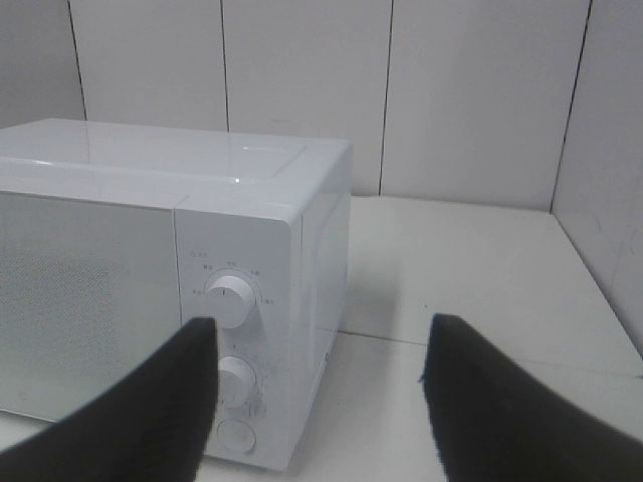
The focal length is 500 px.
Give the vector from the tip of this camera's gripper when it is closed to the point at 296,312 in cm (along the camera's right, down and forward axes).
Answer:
(-2.0, 4.3, 29.0)

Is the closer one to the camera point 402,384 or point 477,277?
point 402,384

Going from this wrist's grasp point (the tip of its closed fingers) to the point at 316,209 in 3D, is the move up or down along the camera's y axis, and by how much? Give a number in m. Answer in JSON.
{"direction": "up", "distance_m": 0.042}

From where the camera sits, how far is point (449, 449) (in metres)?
0.11

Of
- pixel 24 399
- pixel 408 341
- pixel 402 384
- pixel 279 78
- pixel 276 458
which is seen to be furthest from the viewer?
pixel 279 78

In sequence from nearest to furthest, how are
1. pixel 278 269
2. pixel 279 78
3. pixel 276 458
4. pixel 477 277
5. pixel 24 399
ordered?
pixel 278 269 < pixel 276 458 < pixel 24 399 < pixel 477 277 < pixel 279 78

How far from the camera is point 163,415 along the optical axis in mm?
90

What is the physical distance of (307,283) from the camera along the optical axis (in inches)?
17.17

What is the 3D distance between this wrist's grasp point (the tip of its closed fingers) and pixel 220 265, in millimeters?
276

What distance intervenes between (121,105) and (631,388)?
112.9 cm

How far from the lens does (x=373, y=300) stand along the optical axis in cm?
75.2

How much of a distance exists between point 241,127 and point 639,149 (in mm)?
776

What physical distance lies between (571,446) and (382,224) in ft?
3.21

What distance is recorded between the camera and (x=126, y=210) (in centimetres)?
38.5

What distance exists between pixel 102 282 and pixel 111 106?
902mm

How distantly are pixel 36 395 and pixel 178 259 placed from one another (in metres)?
0.23

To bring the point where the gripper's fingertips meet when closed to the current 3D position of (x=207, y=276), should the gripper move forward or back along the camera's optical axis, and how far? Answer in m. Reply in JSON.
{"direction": "forward", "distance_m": 0.271}

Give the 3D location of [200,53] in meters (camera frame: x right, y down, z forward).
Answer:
(-0.264, -0.367, 1.101)

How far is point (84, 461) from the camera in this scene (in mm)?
63

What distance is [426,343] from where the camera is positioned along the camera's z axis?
65.9cm

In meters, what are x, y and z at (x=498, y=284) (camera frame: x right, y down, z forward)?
(0.286, 0.102, 0.814)

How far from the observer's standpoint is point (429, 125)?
107.9cm

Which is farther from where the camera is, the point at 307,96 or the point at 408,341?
the point at 307,96

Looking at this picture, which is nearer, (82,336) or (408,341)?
(82,336)

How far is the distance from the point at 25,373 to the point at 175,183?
237 mm

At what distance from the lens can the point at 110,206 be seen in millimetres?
388

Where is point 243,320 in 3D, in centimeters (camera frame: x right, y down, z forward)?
(-5.9, 7.5, 37.9)
